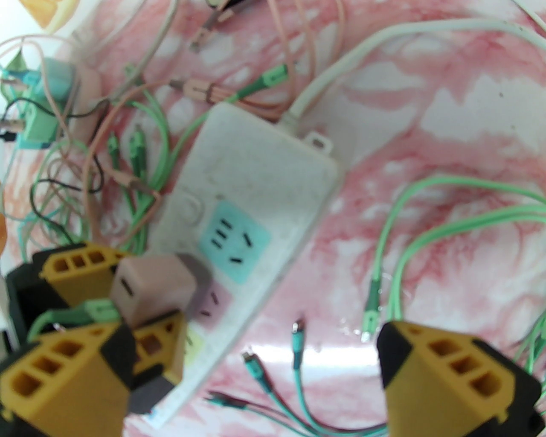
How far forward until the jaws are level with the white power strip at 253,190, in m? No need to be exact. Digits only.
0.07
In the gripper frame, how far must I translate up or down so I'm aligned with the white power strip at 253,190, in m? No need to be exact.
0.03 up
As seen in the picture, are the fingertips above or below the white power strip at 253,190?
below
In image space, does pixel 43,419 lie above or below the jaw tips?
below
